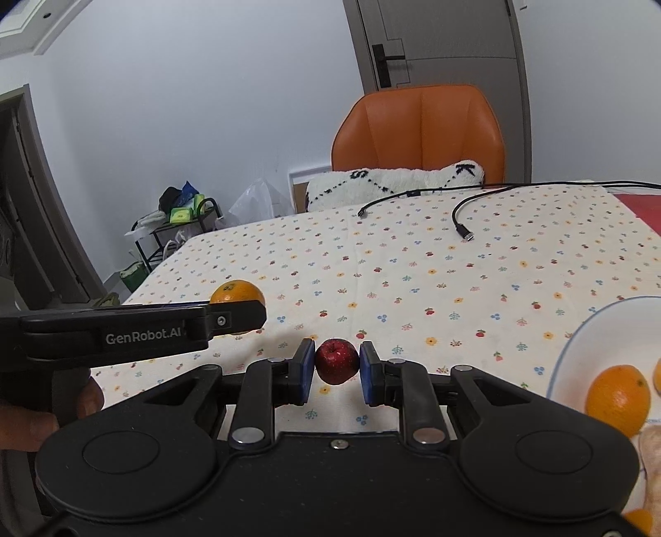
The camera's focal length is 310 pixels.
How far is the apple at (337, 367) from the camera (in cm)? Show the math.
Actual span ≈ 2.0 cm
Opposite edges: (337, 338), (337, 385)
Apparent span = 385 - 338 = 47 px
Distance from the camera = focal length * actual span / apparent span = 310 * 2.0 / 47 = 13.2 cm
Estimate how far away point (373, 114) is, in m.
0.791
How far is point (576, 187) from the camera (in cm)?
36.1
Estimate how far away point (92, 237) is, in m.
2.055
